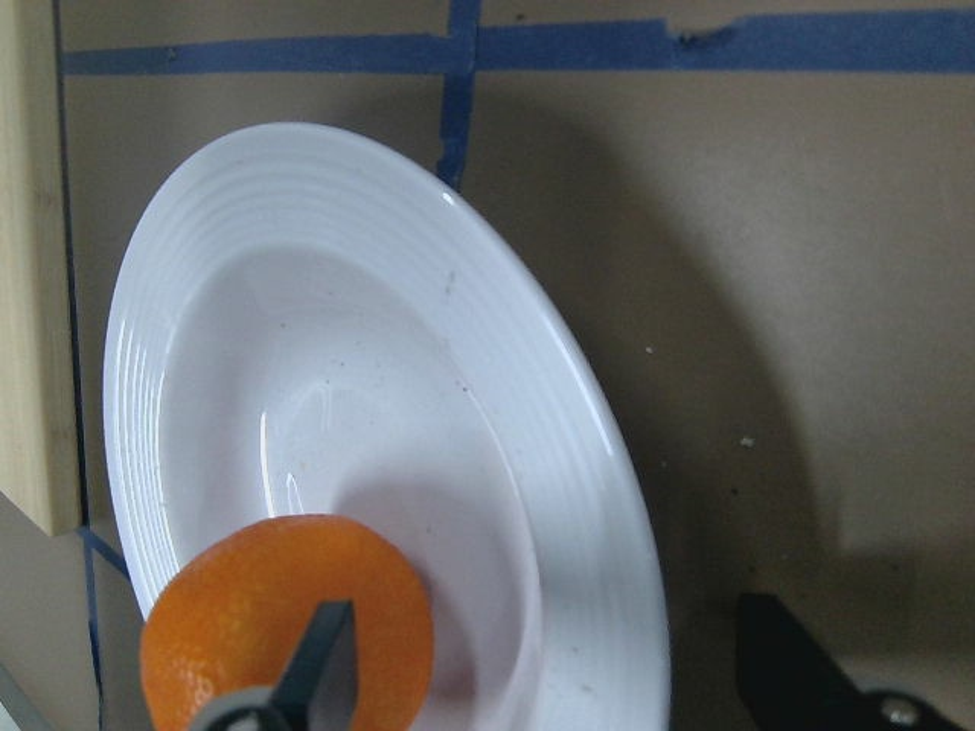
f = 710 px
With col = 1 - int(2 * x / width), which index would the orange at pixel <224, 628> get, column 0 or column 1? Answer: column 1
If the robot was trying to centre the white round plate at pixel <332, 343>, did its aim overshoot to the left? Answer: no
To group a napkin with the white round plate at pixel <332, 343>, which side of the photo, left or right, should it be placed on? Answer: left
As the camera sees it, are both 'the gripper isn't right of the orange at pixel <224, 628>' and 'the orange at pixel <224, 628> isn't left of the gripper' true? Answer: no
